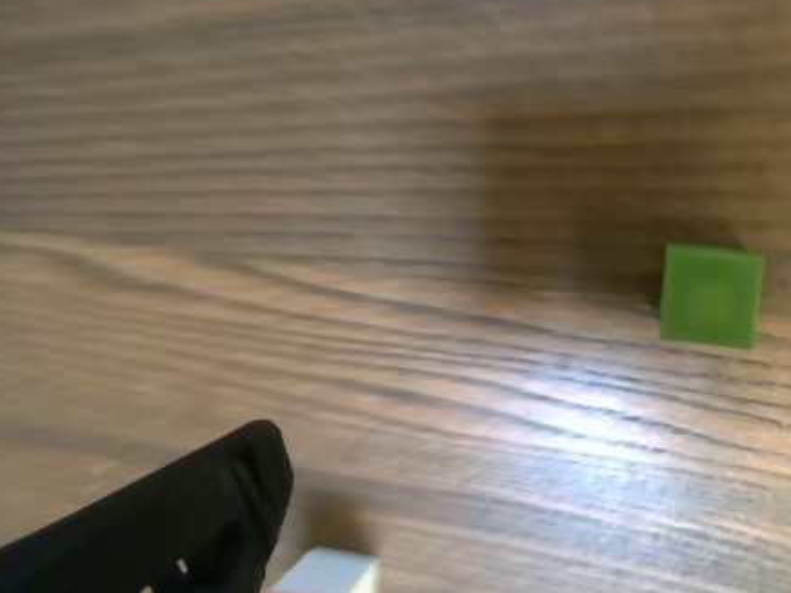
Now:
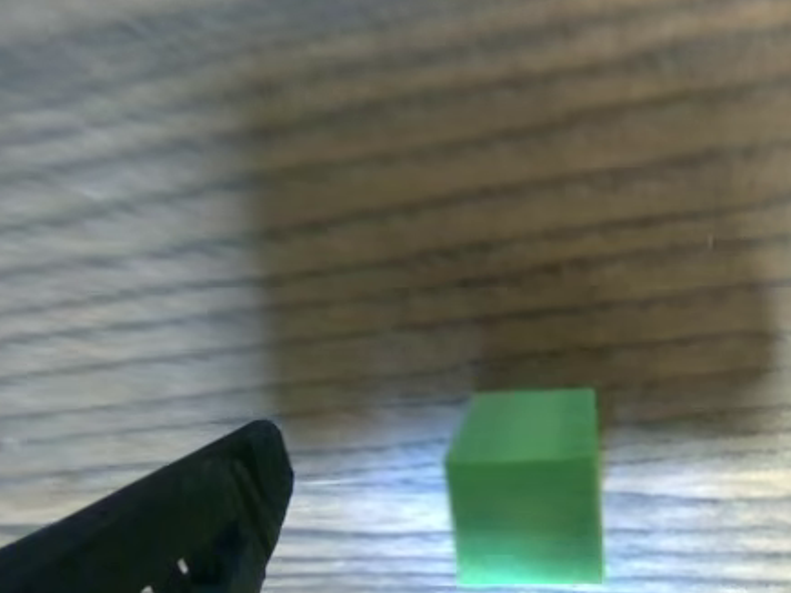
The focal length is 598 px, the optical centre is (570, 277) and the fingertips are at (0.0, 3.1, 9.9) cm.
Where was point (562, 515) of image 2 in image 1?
[733, 297]
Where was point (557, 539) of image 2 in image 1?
[726, 316]
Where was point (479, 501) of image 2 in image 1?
[682, 279]
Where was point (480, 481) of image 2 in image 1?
[686, 266]
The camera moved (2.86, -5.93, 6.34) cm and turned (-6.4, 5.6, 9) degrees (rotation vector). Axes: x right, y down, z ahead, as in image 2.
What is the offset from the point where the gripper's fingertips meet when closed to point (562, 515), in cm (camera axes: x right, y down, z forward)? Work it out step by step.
Match in image 1: (733, 297)
Lens distortion: small
Corrected for the turn = (733, 297) rotated by (6.4, -5.6, -9) degrees = (668, 210)
Disparity in y = 210 − 515 = -305 px
Pixels from centre = 210 − 277 = -67 px
Depth = (focal length × move down − pixels from centre × move ahead) ÷ disparity = (598 × (-5.93) − (-67) × 6.34) ÷ (-305) = (-3546.14 − (-424.78)) ÷ (-305) = -3121.36 ÷ (-305) = 10.2 cm
Right of the camera = (x − centre x) × depth ÷ focal length = (562 − 570) × 10.2 ÷ 598 = -0.1 cm
Down from the camera = (y − centre y) × depth ÷ focal length = (515 − 277) × 10.2 ÷ 598 = 4.1 cm
Offset = (right, down, depth) − fingertips = (-0.1, 4.1, 10.2) − (0.0, 3.1, 9.9) = (-0.1, 1.0, 0.3) cm
Between the fingers? maybe
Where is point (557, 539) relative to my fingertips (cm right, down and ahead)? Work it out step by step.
Match in image 1: (726, 316)
Lens distortion: small
Corrected for the turn = (726, 316) rotated by (6.4, -5.6, -9) degrees = (664, 229)
Disparity in y = 229 − 539 = -310 px
Pixels from centre = 229 − 277 = -48 px
Depth = (focal length × move down − pixels from centre × move ahead) ÷ disparity = (598 × (-5.93) − (-48) × 6.34) ÷ (-310) = (-3546.14 − (-304.32)) ÷ (-310) = -3241.82 ÷ (-310) = 10.5 cm
Right of the camera = (x − centre x) × depth ÷ focal length = (557 − 570) × 10.5 ÷ 598 = -0.2 cm
Down from the camera = (y − centre y) × depth ÷ focal length = (539 − 277) × 10.5 ÷ 598 = 4.6 cm
Offset = (right, down, depth) − fingertips = (-0.2, 4.6, 10.5) − (0.0, 3.1, 9.9) = (-0.2, 1.5, 0.6) cm
Between the fingers? maybe
